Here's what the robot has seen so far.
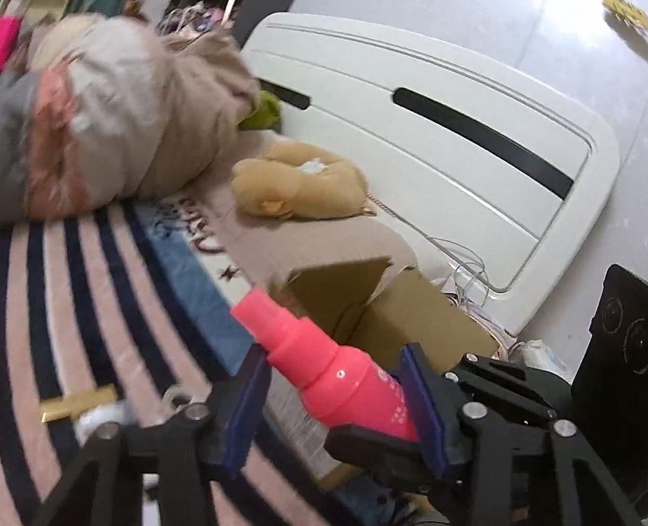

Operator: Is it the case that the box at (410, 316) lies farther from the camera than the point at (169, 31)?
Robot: No
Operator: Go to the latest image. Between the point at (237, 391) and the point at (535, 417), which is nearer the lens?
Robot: The point at (237, 391)
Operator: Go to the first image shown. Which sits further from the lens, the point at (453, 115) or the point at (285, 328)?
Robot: The point at (453, 115)
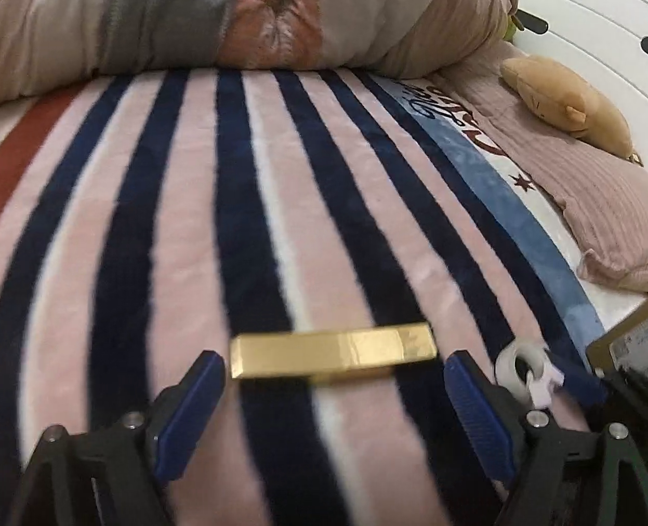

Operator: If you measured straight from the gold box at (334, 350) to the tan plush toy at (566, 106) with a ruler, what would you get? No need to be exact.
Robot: About 41 cm
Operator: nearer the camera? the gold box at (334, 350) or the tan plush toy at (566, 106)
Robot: The gold box
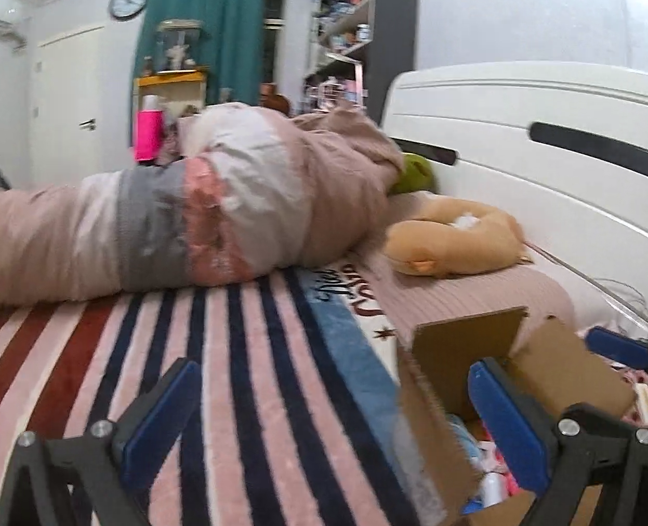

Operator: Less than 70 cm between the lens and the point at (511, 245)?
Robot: Yes
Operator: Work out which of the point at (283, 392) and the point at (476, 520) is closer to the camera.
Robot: The point at (476, 520)
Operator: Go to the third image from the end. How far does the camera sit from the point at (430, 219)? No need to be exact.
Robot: About 75 cm
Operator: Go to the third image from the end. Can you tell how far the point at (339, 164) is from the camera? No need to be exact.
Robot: About 73 cm
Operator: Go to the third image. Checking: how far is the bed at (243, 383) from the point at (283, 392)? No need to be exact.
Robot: About 6 cm
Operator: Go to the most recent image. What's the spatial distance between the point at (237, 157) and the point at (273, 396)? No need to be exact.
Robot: About 43 cm
